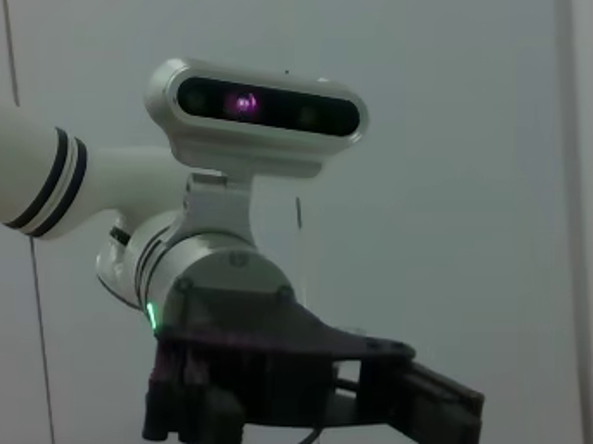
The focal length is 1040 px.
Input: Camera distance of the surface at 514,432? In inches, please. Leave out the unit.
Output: 58.1
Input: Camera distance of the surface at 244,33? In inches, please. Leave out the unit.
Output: 55.9
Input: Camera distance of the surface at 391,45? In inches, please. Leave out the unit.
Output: 55.4
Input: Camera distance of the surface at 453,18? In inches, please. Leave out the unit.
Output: 55.1
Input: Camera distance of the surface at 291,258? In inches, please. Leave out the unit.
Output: 56.9
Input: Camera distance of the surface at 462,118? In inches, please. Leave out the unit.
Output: 55.6
